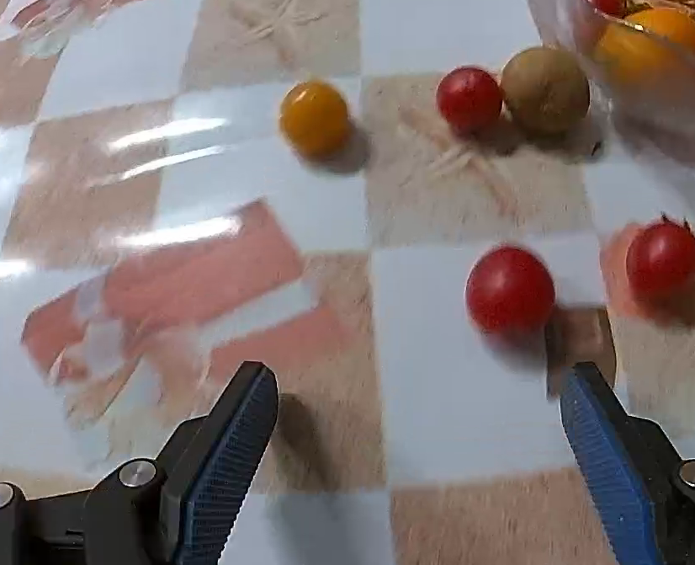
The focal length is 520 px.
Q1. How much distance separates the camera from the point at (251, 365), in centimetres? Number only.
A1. 11.6

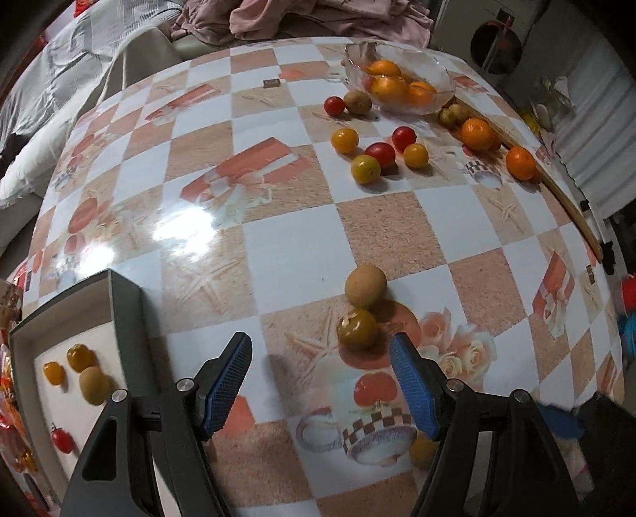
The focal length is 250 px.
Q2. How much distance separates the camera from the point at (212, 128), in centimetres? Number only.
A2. 19.2

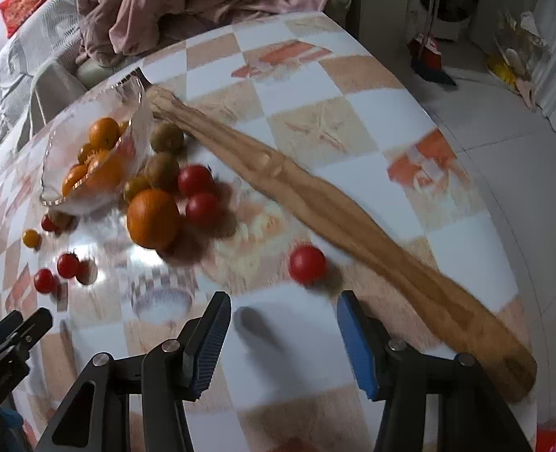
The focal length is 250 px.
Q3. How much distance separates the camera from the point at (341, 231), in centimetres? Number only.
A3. 12.6

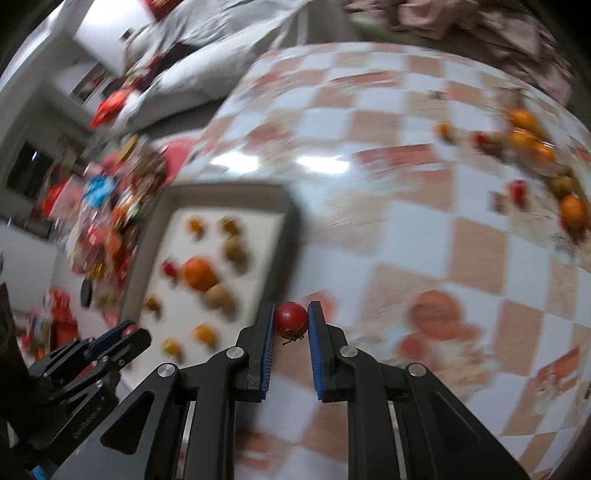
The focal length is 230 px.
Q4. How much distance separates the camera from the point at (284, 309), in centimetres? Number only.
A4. 11.5

